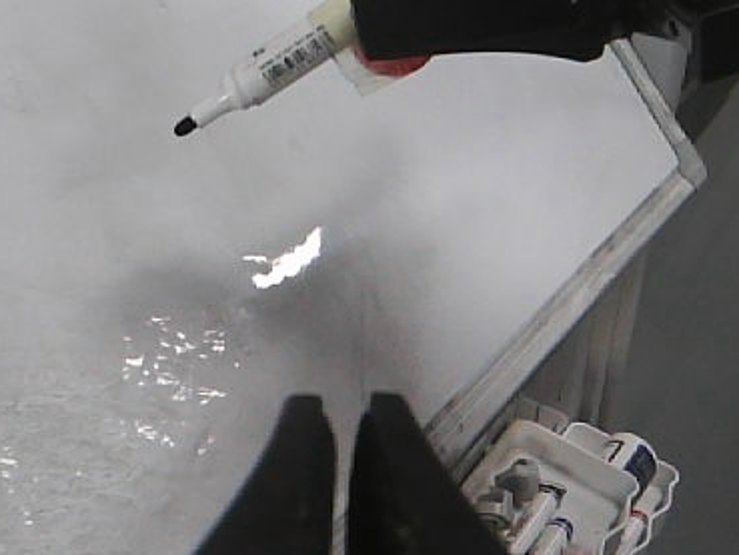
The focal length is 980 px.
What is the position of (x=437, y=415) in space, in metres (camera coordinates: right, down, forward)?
(0.029, 0.059, 0.431)

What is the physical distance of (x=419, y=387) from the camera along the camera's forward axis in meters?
0.429

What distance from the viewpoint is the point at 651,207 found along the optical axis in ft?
1.995

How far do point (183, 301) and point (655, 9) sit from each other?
0.626 ft

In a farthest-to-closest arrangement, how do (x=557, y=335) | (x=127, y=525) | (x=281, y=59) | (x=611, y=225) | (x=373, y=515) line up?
(x=611, y=225) → (x=557, y=335) → (x=127, y=525) → (x=281, y=59) → (x=373, y=515)

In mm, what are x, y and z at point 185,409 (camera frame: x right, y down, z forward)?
(-64, 45, 347)

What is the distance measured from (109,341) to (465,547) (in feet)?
0.882

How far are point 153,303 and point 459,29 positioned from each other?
146 mm

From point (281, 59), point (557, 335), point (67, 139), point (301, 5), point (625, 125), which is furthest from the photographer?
point (625, 125)

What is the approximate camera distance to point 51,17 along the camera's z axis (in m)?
0.356

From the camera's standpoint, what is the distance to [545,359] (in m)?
0.488

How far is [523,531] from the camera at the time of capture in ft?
1.912

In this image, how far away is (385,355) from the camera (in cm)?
42.1

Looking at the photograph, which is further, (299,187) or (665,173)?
(665,173)

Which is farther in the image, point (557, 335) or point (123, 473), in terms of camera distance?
point (557, 335)

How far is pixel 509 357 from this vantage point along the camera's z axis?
47.3 centimetres

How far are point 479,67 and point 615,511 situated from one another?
0.290 m

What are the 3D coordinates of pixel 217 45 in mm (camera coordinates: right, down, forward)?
(-64, -98, 409)

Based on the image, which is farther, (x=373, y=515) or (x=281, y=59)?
(x=281, y=59)

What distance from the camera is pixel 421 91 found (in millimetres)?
494

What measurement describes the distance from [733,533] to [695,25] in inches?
60.75

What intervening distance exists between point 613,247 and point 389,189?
17.2 centimetres

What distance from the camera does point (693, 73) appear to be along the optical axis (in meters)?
0.263
